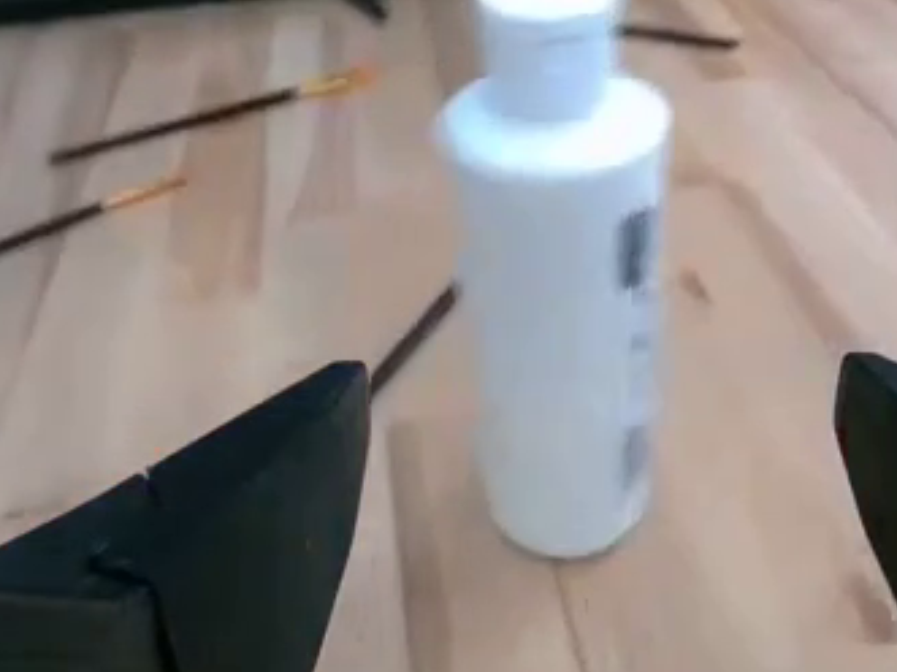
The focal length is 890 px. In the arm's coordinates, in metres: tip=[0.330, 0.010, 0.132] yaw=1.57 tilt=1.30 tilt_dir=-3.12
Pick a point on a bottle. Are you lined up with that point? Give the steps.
Bottle: pixel (556, 264)
Spot straight below the gripper: below the picture
Offset right in the picture ≈ -0.010 m
Offset up in the picture ≈ 0.075 m
Picture right, in the arm's axes = (cos(yaw), sin(yaw)) = (cos(1.57), sin(1.57)) = (0.001, 1.000)
Picture up, in the arm's axes = (-sin(yaw), cos(yaw)) = (-1.000, 0.001)
Move = offset right · picture right + offset up · picture up = -0.010 · (0.001, 1.000) + 0.075 · (-1.000, 0.001) = (-0.075, -0.010) m
Target = tip + move = (0.330, 0.010) + (-0.075, -0.010) = (0.255, 0.000) m
Length of the move = √((-0.075)² + (-0.010)²) = 0.076 m
Lined up (within 0.02 m)? 0.076 ≥ 0.02, so no
